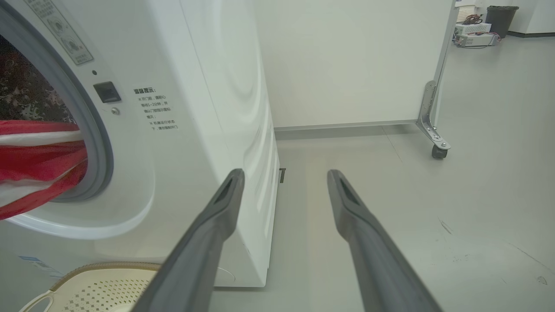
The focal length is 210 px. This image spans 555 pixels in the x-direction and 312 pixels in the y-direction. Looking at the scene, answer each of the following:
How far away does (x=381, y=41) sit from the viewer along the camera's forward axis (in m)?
0.706

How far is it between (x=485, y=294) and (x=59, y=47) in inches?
31.80

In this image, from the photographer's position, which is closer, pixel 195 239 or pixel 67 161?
pixel 195 239

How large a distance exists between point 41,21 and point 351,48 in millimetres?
776

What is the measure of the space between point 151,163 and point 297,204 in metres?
0.513

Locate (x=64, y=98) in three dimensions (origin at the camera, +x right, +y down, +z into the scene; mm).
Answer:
(-235, -80, 230)

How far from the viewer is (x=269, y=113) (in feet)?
2.270

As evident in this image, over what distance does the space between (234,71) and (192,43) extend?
0.140 meters

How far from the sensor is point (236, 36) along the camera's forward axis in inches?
15.26

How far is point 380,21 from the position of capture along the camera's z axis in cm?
67.1

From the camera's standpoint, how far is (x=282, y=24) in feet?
2.294

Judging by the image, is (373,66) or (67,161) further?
(373,66)

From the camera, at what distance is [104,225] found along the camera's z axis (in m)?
0.384

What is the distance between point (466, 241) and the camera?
20.67 inches

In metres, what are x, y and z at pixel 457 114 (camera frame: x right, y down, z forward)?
(0.896, -0.273, 1.007)

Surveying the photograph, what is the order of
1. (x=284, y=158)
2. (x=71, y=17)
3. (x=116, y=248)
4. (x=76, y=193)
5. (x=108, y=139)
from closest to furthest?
1. (x=71, y=17)
2. (x=108, y=139)
3. (x=76, y=193)
4. (x=116, y=248)
5. (x=284, y=158)

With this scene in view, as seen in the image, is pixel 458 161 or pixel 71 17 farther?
pixel 458 161

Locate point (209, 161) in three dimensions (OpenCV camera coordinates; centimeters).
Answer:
(-7.9, -1.0, 25.6)

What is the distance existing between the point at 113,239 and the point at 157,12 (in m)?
0.385

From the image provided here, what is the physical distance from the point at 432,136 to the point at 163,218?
3.032ft

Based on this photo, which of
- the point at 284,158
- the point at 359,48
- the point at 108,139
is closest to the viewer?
the point at 108,139

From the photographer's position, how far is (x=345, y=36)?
70.6 centimetres

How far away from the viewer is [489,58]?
1629 mm
